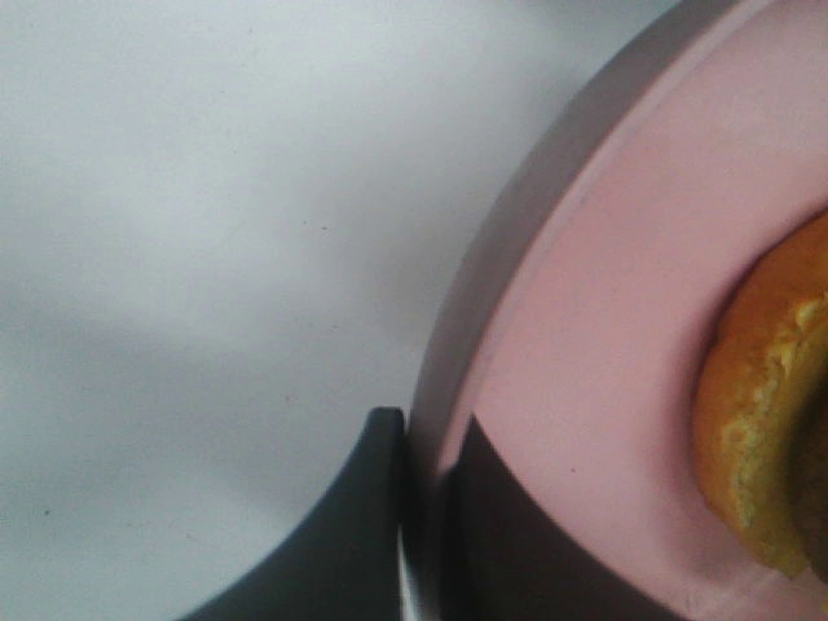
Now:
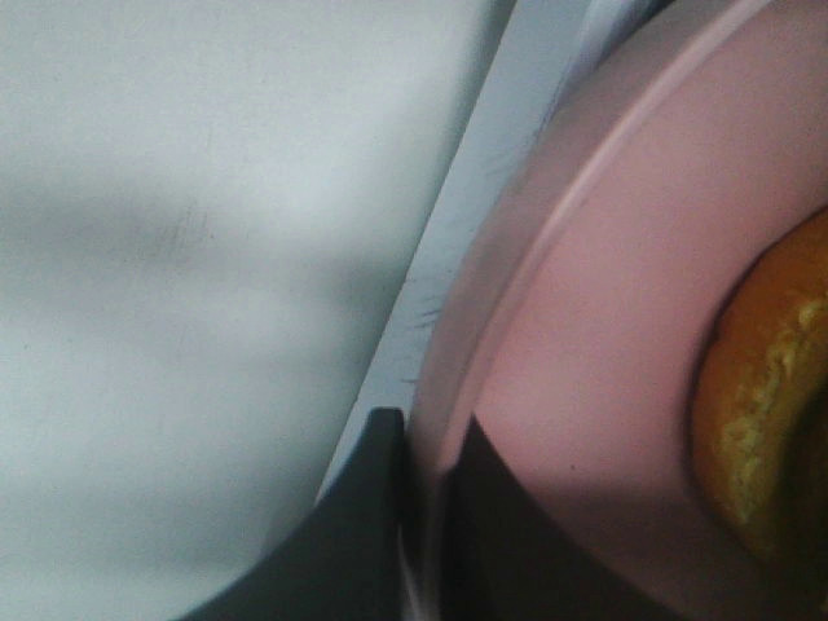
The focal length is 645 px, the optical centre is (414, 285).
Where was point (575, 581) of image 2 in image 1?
on the gripper
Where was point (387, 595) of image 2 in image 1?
on the gripper
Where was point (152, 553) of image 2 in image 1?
hidden
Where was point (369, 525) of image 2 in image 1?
on the gripper
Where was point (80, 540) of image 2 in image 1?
hidden
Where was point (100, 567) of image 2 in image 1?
hidden
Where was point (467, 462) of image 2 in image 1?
on the gripper
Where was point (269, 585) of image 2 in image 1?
on the gripper
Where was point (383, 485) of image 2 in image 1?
on the gripper
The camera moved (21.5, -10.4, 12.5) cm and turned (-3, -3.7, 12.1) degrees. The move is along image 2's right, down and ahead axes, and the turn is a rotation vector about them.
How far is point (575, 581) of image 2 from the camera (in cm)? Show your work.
Same point in image 1: it moves with the camera, so can't triangulate
Depth by eye ≈ 6.8 cm
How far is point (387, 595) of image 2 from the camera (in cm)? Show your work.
Same point in image 1: it moves with the camera, so can't triangulate
Depth by eye ≈ 6.7 cm
